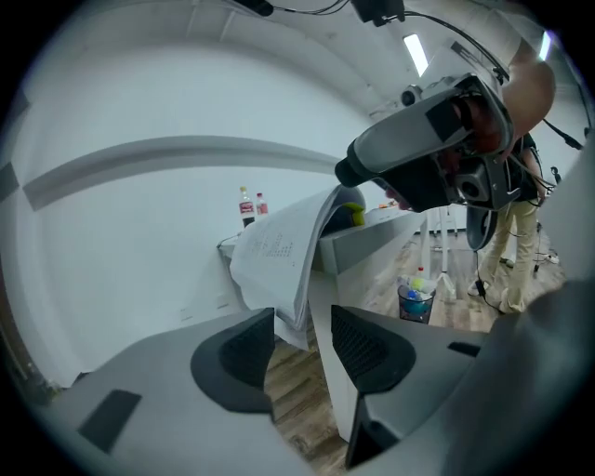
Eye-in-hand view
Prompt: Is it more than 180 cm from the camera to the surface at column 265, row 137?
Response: No

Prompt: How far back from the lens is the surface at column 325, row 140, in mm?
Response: Roughly 1623 mm

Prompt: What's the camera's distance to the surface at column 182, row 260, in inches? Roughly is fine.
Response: Roughly 33 in

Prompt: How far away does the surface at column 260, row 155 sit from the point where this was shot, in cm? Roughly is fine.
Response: Roughly 124 cm

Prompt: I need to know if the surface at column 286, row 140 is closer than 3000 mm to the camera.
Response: Yes

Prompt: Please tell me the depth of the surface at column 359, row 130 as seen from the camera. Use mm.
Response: Roughly 2288 mm

